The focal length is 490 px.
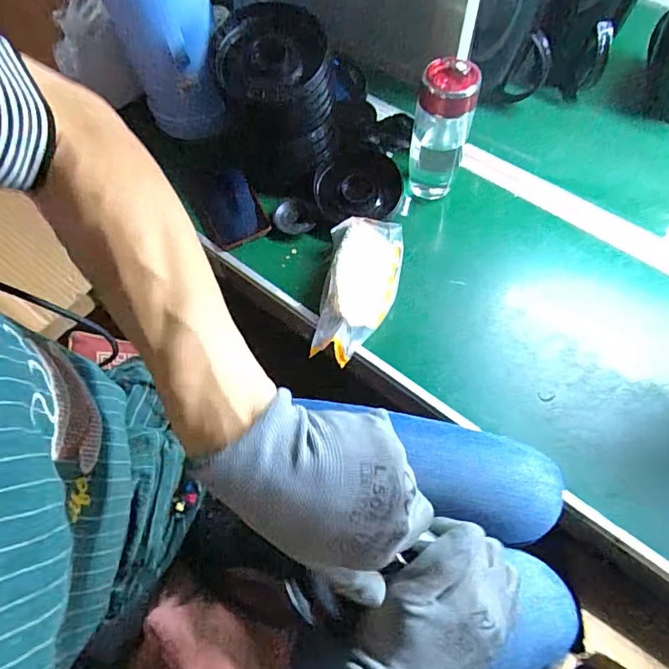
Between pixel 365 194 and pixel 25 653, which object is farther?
pixel 365 194

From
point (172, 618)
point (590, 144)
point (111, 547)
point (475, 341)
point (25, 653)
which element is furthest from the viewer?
point (590, 144)

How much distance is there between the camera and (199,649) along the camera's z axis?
13.56 inches

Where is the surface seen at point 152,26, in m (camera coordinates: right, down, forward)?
(-0.238, -0.402, 0.635)

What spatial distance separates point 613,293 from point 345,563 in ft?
1.753

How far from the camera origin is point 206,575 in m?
0.394

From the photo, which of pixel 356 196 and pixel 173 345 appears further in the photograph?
pixel 356 196

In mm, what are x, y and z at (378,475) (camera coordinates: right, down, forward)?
(22, 71, 245)

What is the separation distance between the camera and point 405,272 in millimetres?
654

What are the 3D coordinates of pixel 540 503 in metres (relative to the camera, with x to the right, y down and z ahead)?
(0.178, 0.146, 0.419)

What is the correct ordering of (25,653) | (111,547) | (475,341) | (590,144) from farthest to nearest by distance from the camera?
(590,144) → (475,341) → (111,547) → (25,653)

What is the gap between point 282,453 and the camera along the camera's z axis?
9.35 inches

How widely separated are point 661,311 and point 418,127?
1.277 feet

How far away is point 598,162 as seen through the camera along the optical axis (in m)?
0.754

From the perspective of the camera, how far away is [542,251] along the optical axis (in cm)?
66.0

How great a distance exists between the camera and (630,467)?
53.2 cm

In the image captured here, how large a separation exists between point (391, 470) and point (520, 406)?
1.176 feet

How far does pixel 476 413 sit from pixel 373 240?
24.6 centimetres

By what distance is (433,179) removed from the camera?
697 millimetres

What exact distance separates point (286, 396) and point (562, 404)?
16.36 inches

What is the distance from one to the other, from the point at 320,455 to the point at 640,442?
1.515 feet

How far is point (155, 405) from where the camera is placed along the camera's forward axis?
451 mm

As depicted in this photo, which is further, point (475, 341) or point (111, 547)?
point (475, 341)
